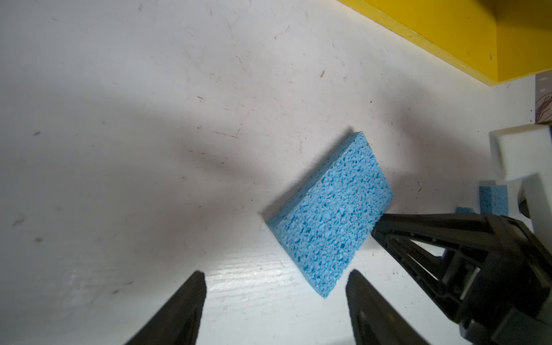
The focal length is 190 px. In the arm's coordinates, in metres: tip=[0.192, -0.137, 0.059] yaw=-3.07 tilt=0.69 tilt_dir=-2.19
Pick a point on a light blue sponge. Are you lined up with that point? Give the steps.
Light blue sponge: at (331, 215)
Spot straight below the gripper: (239, 247)
Error right in the image ≈ 0.073 m
Error up in the image ≈ 0.018 m
Image right, in the arm's axes = (cos(yaw), sin(yaw)) = (cos(-3.07), sin(-3.07)) = (-0.997, -0.072)
Image up, in the arm's axes = (-sin(yaw), cos(yaw)) = (0.072, -0.997)
Move = error right · image right + error up · image up = 0.073 · (-0.997, -0.072) + 0.018 · (0.072, -0.997) = (-0.071, -0.023) m
Target = tip + move = (0.192, -0.137) + (-0.071, -0.023) = (0.121, -0.160) m
Distance to move = √((-0.071)² + (-0.023)²) = 0.075 m
Lined up (within 0.02 m)? 0.075 ≥ 0.02, so no
